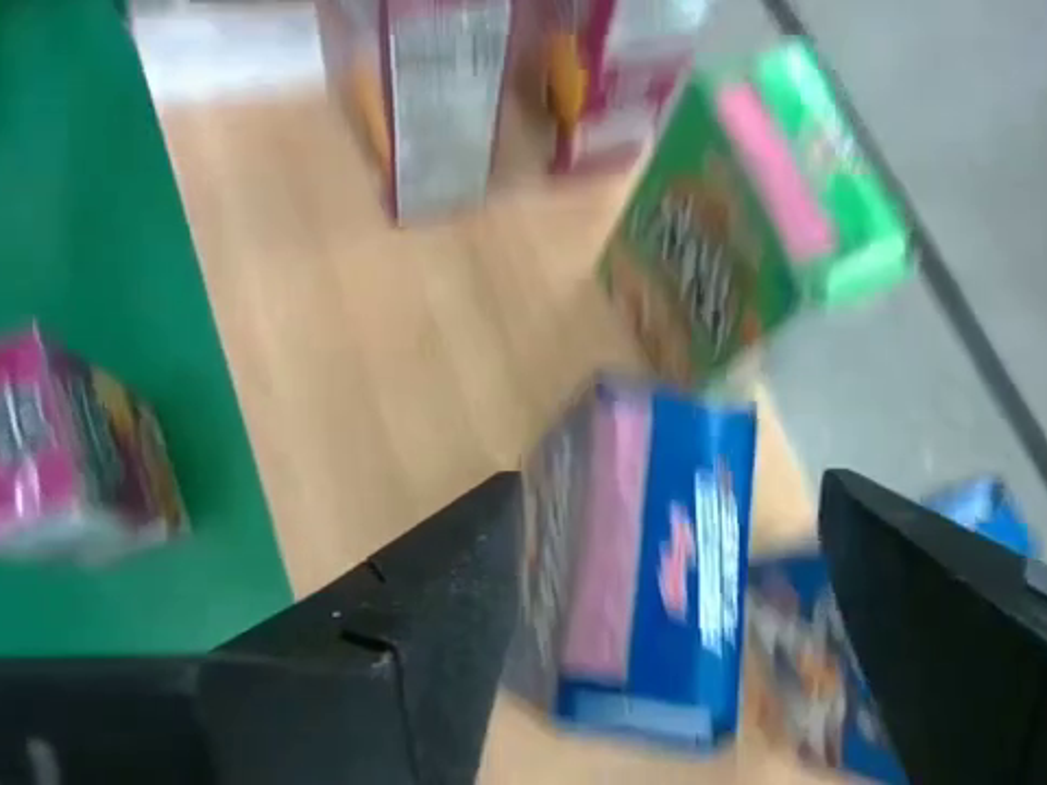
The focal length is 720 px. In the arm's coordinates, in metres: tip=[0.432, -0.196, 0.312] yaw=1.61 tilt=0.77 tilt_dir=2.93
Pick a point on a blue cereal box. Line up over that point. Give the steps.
Blue cereal box: at (816, 711)
Spot straight below the gripper: (628, 553)
Gap right in the picture ≈ 0.078 m
Gap up in the picture ≈ -0.033 m
Picture right, in the arm's axes = (cos(yaw), sin(yaw)) = (cos(1.61), sin(1.61)) = (-0.039, 0.999)
Picture up, in the arm's axes = (-sin(yaw), cos(yaw)) = (-0.999, -0.039)
Move = gap right * picture right + gap up * picture up = 0.078 * (-0.039, 0.999) + (-0.033) * (-0.999, -0.039) = (0.030, 0.079) m
Target = tip + move = (0.432, -0.196) + (0.030, 0.079) = (0.462, -0.117) m
Length of the move = sqrt(0.030^2 + 0.079^2) = 0.085 m
Lined up before the move (within 0.02 m)? 0.085 >= 0.02, so no
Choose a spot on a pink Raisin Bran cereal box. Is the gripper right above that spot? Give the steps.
Pink Raisin Bran cereal box: at (622, 661)
Spot straight below the gripper: (628, 553)
Gap right in the picture ≈ -0.001 m
Gap up in the picture ≈ -0.021 m
Picture right, in the arm's axes = (cos(yaw), sin(yaw)) = (cos(1.61), sin(1.61)) = (-0.039, 0.999)
Picture up, in the arm's axes = (-sin(yaw), cos(yaw)) = (-0.999, -0.039)
Move = gap right * picture right + gap up * picture up = -0.001 * (-0.039, 0.999) + (-0.021) * (-0.999, -0.039) = (0.021, 0.000) m
Target = tip + move = (0.432, -0.196) + (0.021, 0.000) = (0.453, -0.196) m
Length of the move = sqrt(0.021^2 + 0.000^2) = 0.021 m
Lined up (within 0.02 m)? 0.021 >= 0.02, so no
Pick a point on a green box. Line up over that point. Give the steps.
Green box: at (760, 236)
Spot straight below the gripper: (628, 553)
Gap right in the picture ≈ 0.037 m
Gap up in the picture ≈ 0.087 m
Picture right, in the arm's axes = (cos(yaw), sin(yaw)) = (cos(1.61), sin(1.61)) = (-0.039, 0.999)
Picture up, in the arm's axes = (-sin(yaw), cos(yaw)) = (-0.999, -0.039)
Move = gap right * picture right + gap up * picture up = 0.037 * (-0.039, 0.999) + 0.087 * (-0.999, -0.039) = (-0.088, 0.034) m
Target = tip + move = (0.432, -0.196) + (-0.088, 0.034) = (0.344, -0.162) m
Length of the move = sqrt((-0.088)^2 + 0.034^2) = 0.094 m
Lined up before the move (within 0.02 m)? 0.094 >= 0.02, so no
